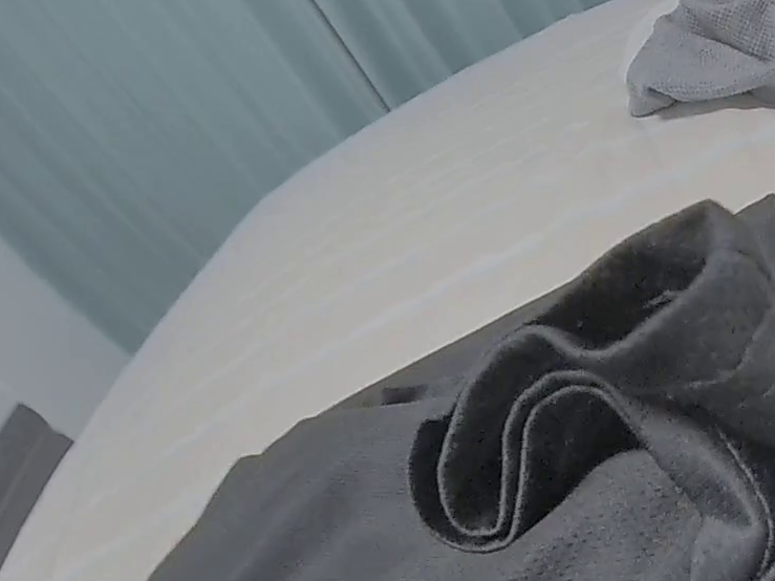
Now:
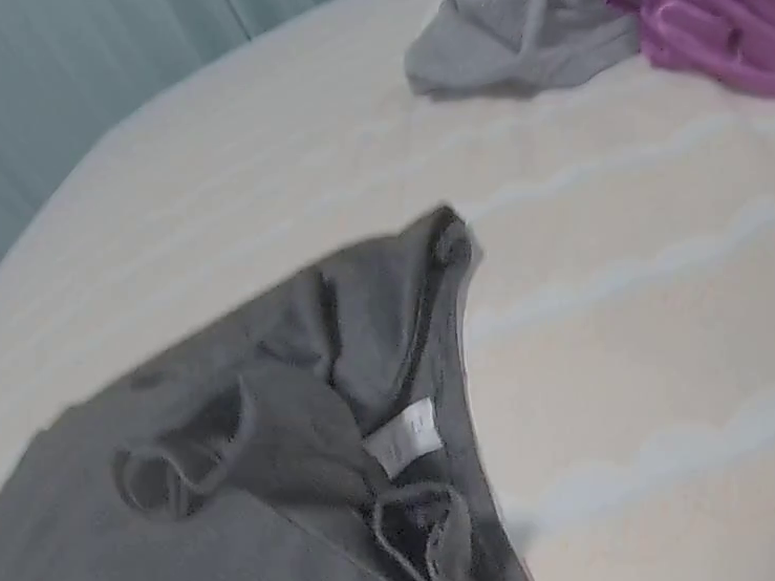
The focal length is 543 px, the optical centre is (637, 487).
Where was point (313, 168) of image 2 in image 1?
[544, 188]
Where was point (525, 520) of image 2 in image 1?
out of view
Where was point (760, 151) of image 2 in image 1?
out of view
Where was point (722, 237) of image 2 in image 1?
out of view
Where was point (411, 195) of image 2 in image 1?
[695, 198]
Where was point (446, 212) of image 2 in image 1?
out of view
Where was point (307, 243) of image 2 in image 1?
[573, 252]
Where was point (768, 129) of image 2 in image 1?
out of view
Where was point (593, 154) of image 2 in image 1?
out of view
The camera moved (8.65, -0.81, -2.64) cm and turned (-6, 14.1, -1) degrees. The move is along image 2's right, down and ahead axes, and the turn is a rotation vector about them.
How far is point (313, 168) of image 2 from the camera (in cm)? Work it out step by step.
In image 1: (544, 188)
Lens distortion: too large to triangulate
Depth ~ 28.8 cm
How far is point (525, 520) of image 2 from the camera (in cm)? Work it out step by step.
In image 1: out of view, so can't triangulate
Depth ~ 14.8 cm
